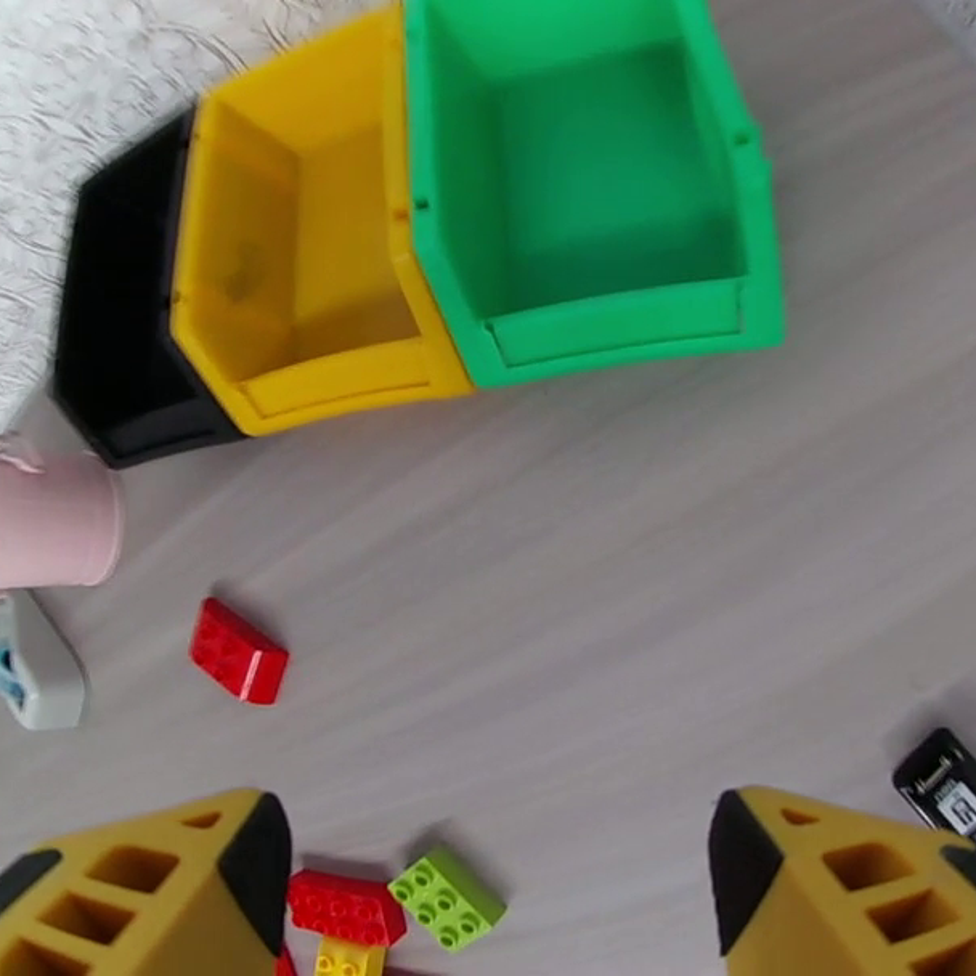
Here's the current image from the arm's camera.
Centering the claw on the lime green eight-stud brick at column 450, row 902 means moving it 0.030 meters left and 0.203 meters down.
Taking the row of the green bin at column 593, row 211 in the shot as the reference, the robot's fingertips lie below it.
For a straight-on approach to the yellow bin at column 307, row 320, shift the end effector 0.105 meters left and 0.014 meters up.
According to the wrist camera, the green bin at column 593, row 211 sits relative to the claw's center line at 0.068 meters up.
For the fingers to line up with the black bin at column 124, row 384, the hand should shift 0.219 meters left.
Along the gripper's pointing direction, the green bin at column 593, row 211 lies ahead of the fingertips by 0.246 meters.
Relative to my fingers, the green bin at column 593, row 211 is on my right.
